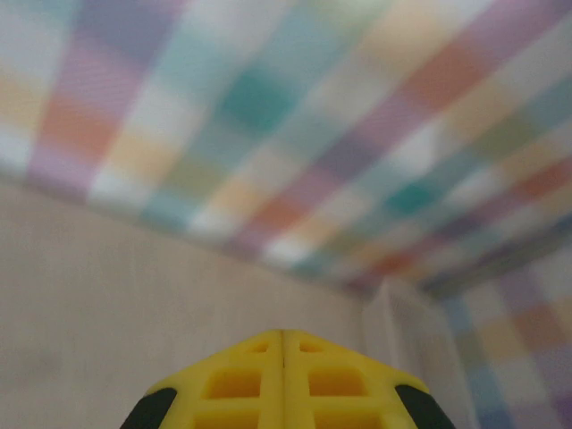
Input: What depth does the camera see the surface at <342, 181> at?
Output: 596 mm
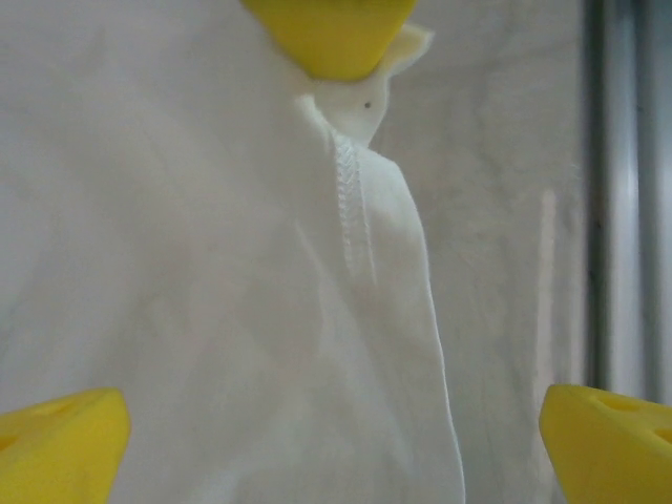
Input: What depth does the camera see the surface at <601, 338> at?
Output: 163 mm
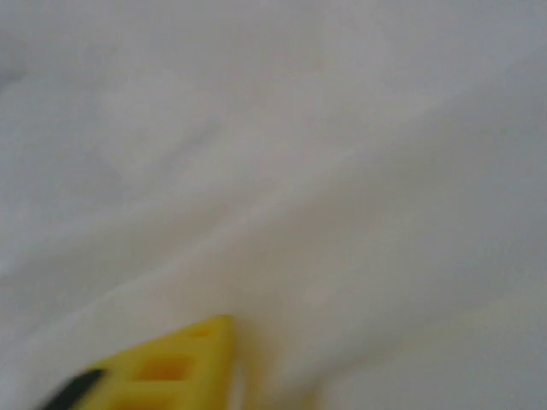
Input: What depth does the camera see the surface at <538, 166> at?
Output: 97 mm
